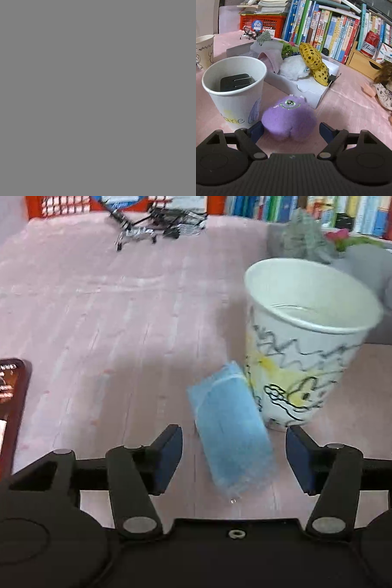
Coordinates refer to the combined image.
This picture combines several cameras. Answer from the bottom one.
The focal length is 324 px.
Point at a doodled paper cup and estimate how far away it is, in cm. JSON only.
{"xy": [306, 345], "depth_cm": 15.1}
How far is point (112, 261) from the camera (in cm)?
36.6
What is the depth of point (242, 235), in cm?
46.9
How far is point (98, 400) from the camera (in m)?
0.20
